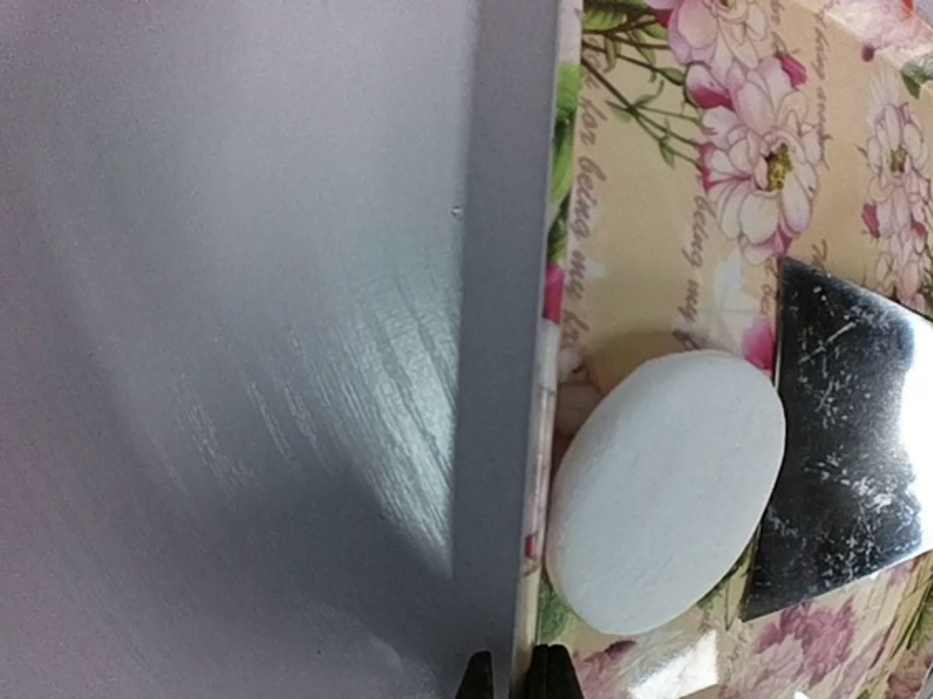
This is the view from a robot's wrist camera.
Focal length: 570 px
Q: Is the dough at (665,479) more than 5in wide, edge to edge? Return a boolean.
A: False
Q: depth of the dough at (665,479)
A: Around 9.0cm
